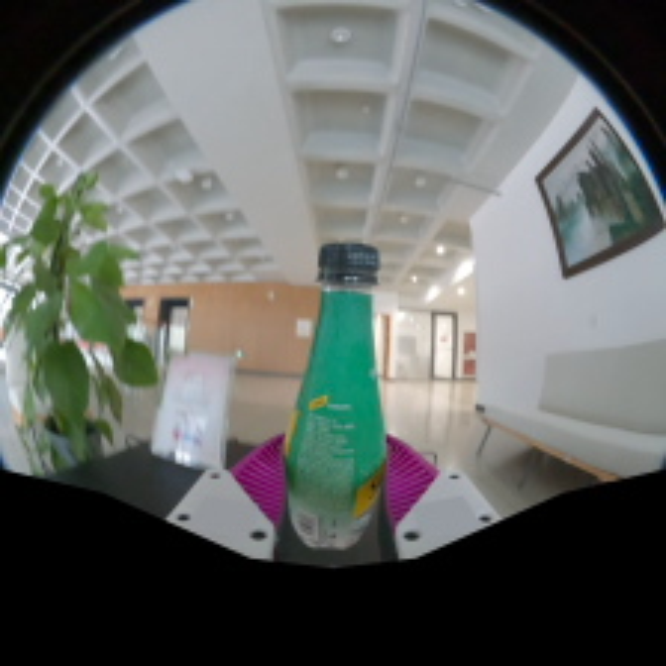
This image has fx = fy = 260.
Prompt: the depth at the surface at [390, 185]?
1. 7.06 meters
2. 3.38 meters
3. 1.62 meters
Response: 2

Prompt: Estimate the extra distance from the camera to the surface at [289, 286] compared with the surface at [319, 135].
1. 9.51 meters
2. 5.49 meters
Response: 2

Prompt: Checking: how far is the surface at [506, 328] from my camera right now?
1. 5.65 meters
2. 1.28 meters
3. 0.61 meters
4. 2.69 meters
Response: 4

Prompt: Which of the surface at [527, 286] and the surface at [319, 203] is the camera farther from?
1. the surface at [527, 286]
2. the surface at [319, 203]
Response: 2

